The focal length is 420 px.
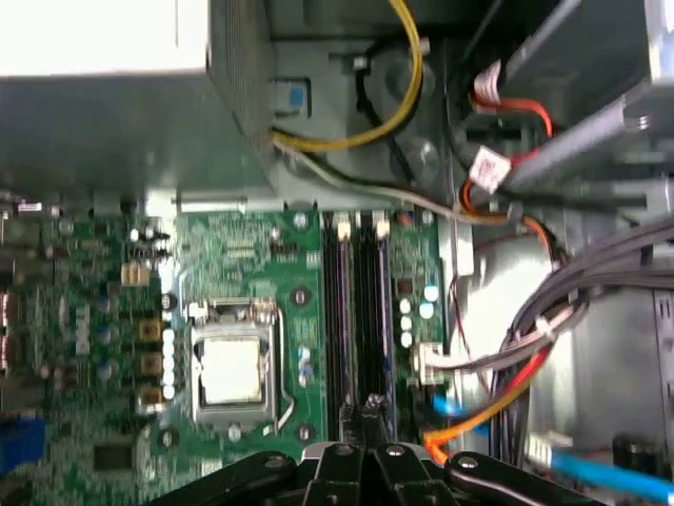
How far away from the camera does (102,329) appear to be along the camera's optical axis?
22.9 centimetres

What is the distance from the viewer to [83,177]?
0.621ft

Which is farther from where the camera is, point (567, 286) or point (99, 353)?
point (99, 353)

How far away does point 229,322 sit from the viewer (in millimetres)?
229

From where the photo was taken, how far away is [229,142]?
0.492 ft

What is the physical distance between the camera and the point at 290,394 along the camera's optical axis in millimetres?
230

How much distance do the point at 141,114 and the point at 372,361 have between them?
0.164 m

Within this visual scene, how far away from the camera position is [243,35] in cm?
14.7

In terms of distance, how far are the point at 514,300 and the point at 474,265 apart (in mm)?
34

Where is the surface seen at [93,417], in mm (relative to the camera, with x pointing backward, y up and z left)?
(-227, -88, 133)

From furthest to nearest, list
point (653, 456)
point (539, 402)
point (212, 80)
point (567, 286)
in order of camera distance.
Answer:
point (539, 402) > point (653, 456) > point (567, 286) > point (212, 80)

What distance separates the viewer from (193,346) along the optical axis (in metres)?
0.226

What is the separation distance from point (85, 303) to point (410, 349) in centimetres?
18.2

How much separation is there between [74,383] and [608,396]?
31.4 centimetres

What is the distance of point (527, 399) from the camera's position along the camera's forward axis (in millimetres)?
185

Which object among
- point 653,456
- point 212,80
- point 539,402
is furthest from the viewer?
point 539,402

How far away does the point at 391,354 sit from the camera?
211 mm

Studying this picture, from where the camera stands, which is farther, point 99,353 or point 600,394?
point 600,394

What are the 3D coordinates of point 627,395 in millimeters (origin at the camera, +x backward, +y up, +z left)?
(-256, -85, -181)

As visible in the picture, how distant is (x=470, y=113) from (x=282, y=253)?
130 mm

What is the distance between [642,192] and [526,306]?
82mm

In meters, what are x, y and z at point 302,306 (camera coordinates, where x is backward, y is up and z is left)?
(-0.234, -0.027, 0.018)

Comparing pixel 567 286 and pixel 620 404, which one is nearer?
pixel 567 286
